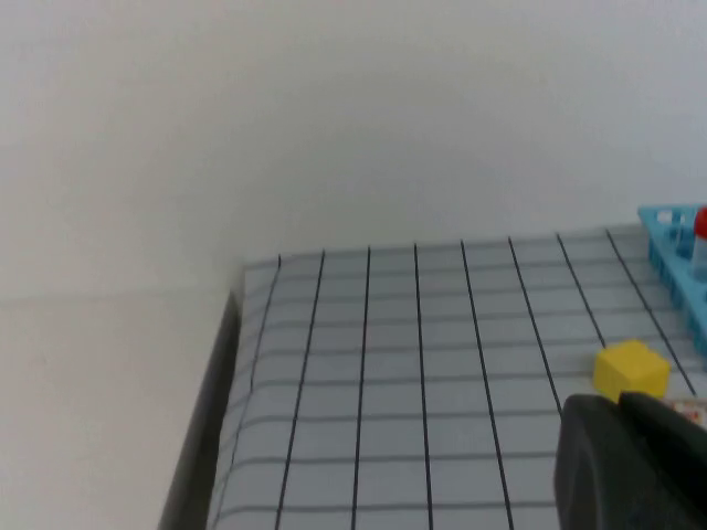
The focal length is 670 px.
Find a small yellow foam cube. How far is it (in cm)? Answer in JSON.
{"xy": [626, 364], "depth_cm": 49.1}
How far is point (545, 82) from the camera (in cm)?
64.8
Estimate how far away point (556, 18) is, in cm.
61.5
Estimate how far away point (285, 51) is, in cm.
64.4
